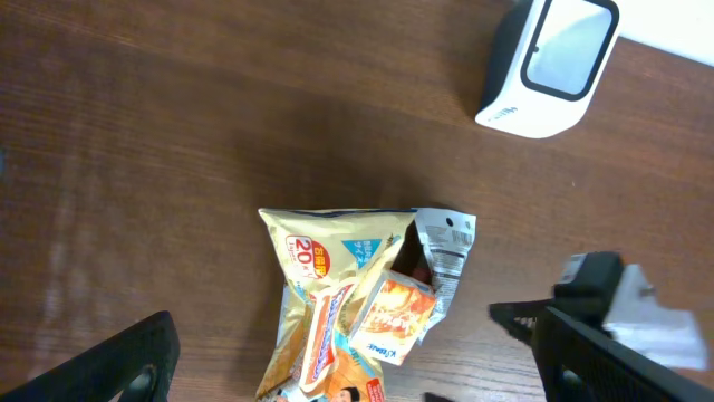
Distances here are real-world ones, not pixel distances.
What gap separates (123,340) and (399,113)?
326 mm

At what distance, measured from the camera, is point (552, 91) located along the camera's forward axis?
12.83 inches

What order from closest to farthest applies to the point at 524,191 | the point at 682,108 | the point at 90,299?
the point at 90,299 < the point at 524,191 < the point at 682,108

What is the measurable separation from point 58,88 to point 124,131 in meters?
0.061

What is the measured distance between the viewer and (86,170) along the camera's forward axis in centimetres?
30.7

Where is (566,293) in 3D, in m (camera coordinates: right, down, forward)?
(0.103, 0.045, 0.179)

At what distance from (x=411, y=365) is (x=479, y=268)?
0.403ft

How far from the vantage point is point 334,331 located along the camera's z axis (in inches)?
11.87

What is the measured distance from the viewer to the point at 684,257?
17.40 inches

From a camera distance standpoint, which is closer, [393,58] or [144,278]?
[144,278]

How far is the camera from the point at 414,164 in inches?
14.50

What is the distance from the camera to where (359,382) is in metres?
0.318

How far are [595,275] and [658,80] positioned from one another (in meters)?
0.400

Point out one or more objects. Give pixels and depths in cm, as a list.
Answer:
- yellow snack bag (318, 302): 27.3 cm

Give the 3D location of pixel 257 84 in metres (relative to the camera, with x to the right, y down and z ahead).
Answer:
(-0.094, -0.109, 0.336)

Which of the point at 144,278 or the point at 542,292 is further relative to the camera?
the point at 542,292

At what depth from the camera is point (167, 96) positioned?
0.320m

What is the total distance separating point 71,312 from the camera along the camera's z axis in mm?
305
